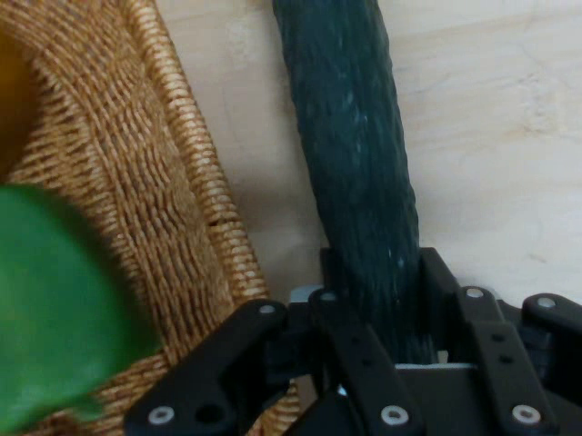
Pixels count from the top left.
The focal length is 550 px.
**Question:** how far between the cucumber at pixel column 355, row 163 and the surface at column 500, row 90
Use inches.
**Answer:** Roughly 2.8 in.

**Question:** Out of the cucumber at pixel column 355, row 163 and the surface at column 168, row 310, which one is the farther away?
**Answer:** the surface at column 168, row 310

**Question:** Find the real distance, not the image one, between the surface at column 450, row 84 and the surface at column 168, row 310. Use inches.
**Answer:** Best guess: 5.5 in.

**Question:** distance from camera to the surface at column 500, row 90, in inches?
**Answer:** About 8.0 in.

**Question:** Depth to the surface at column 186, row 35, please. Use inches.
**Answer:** Roughly 9.1 in from the viewpoint.

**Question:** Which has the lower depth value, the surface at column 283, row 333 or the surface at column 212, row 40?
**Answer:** the surface at column 283, row 333

